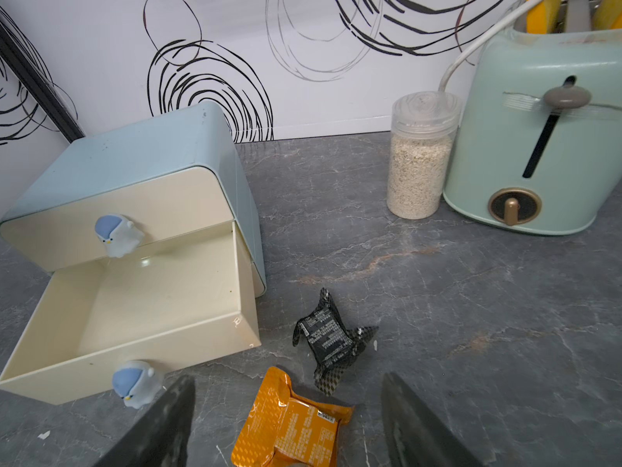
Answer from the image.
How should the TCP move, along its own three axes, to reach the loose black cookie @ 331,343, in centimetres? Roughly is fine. You'd move 4 cm to the right, 10 cm down and 10 cm forward.
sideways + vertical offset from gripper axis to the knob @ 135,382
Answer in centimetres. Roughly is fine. To line the gripper up with the knob @ 135,382 in its own frame, it should move 10 cm to the left and 7 cm down.
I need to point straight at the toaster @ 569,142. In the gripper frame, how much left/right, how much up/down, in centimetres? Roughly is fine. The in-plane displacement from the gripper axis to the toaster @ 569,142 amounts to 22 cm to the right and 6 cm up.
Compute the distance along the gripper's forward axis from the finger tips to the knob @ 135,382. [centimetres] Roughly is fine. Looks like 5 cm.
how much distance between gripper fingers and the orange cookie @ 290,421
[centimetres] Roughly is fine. 14 cm in a straight line.
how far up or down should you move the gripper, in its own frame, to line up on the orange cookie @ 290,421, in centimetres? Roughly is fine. For the arm to point straight at the orange cookie @ 290,421, its up/down shift in gripper coordinates is 12 cm down.
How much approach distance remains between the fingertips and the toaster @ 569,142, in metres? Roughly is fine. Still 0.15 m.
